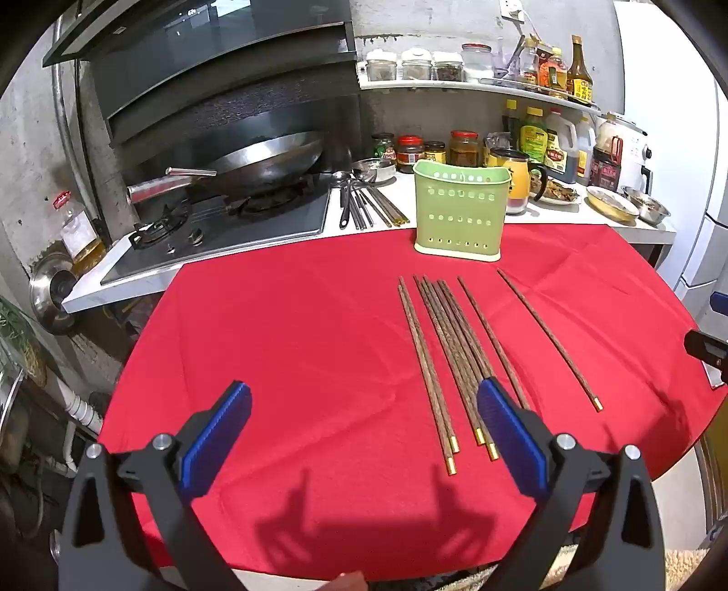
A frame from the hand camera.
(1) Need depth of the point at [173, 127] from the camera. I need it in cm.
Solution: 62.5 cm.
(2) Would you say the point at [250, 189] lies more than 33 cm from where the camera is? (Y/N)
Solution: Y.
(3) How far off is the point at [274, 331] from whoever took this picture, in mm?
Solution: 345 mm.
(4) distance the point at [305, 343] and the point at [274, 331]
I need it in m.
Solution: 0.050 m.
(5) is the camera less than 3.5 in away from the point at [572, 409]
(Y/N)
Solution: N.
